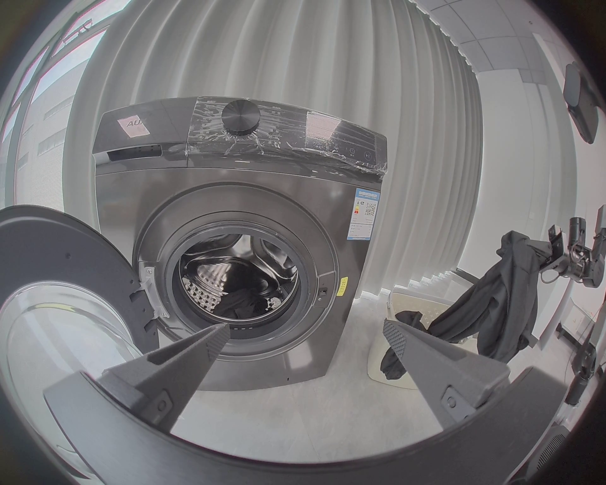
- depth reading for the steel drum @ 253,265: 62.8cm
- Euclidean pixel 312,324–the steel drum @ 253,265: 33.3cm
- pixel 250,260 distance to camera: 61.0cm
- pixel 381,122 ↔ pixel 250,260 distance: 99.4cm
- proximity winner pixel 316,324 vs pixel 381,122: pixel 316,324
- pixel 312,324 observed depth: 41.5cm
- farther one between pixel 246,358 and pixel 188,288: pixel 188,288
